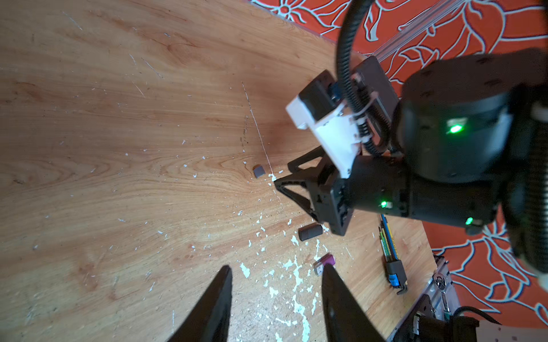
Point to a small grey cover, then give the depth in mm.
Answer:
(259, 171), 320 mm

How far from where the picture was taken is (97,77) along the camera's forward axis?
0.748ft

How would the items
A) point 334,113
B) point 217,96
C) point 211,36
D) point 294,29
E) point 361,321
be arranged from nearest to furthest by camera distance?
point 361,321 < point 334,113 < point 217,96 < point 211,36 < point 294,29

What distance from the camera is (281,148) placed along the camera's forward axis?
1.196 feet

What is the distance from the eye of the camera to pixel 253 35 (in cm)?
40.2

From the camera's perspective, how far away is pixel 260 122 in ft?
1.152

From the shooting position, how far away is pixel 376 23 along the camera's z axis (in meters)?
0.627

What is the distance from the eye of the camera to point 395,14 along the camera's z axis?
0.611m

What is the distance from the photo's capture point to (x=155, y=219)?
8.85 inches

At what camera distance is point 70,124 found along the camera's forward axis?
0.670ft

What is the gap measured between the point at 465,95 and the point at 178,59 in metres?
0.335

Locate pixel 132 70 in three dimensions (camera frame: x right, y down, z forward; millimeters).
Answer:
(-190, -117, 252)

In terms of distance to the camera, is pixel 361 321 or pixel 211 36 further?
pixel 211 36

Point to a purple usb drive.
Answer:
(324,263)

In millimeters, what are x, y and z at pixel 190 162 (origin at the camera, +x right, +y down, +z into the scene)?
(-119, -4, 264)

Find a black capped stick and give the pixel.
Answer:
[310, 232]

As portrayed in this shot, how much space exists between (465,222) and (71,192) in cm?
35.6

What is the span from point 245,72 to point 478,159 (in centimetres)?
34.4

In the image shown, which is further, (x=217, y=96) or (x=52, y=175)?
(x=217, y=96)

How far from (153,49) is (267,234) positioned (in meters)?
0.306
